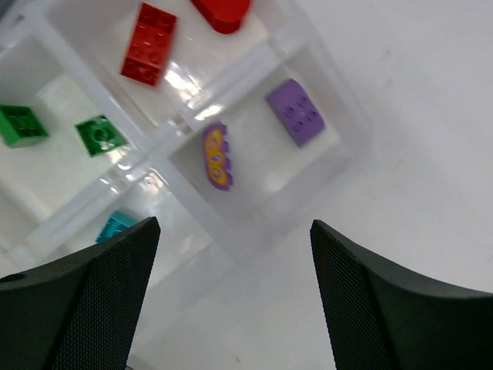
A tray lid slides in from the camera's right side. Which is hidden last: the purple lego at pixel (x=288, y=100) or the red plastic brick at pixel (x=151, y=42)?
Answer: The red plastic brick
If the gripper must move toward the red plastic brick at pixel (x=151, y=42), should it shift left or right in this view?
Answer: Left
